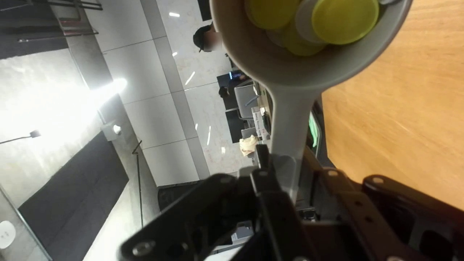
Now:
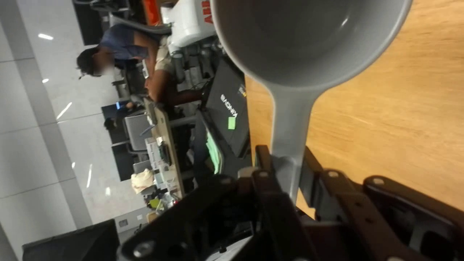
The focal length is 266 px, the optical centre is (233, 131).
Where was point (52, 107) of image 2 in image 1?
[179, 77]
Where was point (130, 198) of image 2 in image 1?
[240, 158]
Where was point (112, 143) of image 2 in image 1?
[226, 109]
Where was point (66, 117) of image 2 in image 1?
[191, 85]
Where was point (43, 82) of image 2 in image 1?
[173, 55]
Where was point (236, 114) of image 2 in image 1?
hidden
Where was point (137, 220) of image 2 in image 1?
hidden
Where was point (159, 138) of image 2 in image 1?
[262, 108]
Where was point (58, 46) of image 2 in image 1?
[183, 23]
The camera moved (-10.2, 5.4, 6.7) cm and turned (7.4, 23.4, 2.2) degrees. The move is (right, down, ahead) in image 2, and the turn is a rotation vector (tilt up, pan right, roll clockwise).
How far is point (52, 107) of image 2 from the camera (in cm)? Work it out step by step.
Match in image 1: (179, 77)
Lens distortion: small
Without the rotation = (179, 77) rotated by (-7.4, -23.4, -2.2) degrees = (48, 110)
Parallax in x = 48 - 52 = -4 px, too small to triangulate
Estimated depth ≈ 496.8 cm
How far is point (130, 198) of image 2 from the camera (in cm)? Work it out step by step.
Match in image 1: (240, 158)
Lens distortion: small
Without the rotation = (240, 158) rotated by (-7.4, -23.4, -2.2) degrees = (127, 199)
Parallax in x = 127 - 130 = -3 px, too small to triangulate
Estimated depth ≈ 576.6 cm
